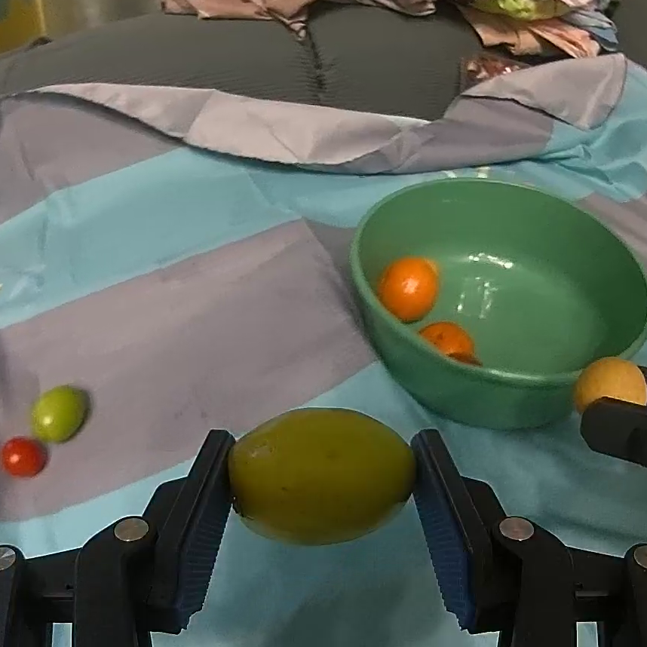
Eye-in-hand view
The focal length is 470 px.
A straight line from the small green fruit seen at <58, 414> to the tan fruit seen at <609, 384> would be 0.30 metres long.
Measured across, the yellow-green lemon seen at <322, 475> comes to 0.04 metres.
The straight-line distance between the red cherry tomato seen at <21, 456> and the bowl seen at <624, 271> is 0.43 metres.
